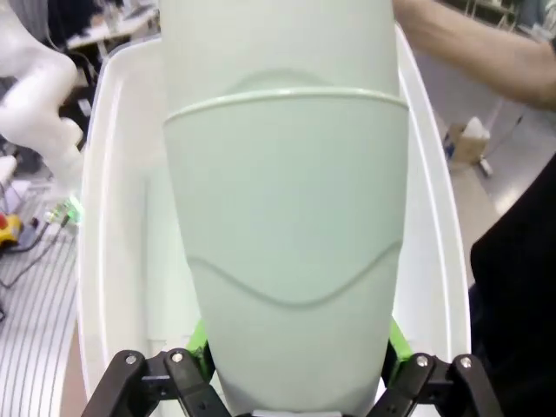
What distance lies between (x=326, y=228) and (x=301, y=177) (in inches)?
0.51

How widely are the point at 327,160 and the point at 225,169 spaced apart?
2.2 cm

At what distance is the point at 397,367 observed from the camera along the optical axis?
93 millimetres

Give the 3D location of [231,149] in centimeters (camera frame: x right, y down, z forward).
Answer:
(-0.8, -1.4, 6.6)

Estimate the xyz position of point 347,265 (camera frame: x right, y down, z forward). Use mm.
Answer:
(18, 12, 73)

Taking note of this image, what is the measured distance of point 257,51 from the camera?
0.06 metres

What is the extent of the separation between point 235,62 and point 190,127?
0.058 ft

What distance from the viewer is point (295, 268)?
0.07 meters

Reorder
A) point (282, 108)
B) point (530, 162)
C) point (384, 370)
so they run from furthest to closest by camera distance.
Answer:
point (530, 162)
point (384, 370)
point (282, 108)

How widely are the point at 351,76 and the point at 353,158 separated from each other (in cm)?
1.8

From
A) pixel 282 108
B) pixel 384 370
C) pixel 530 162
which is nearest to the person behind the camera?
pixel 282 108

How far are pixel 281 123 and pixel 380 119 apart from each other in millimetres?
24

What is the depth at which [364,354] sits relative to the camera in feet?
0.28

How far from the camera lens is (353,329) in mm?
79

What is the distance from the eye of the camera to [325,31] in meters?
0.06

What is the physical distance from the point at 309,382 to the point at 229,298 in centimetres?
3.4

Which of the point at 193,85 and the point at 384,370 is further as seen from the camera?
the point at 384,370

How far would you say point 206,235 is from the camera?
0.08 m

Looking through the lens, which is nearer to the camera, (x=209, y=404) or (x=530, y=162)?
(x=209, y=404)

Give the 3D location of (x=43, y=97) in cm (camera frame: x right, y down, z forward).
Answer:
(-54.7, -28.8, 59.1)

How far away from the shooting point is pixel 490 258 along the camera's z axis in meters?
0.39

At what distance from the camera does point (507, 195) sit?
1449mm

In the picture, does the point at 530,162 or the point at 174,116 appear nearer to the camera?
the point at 174,116
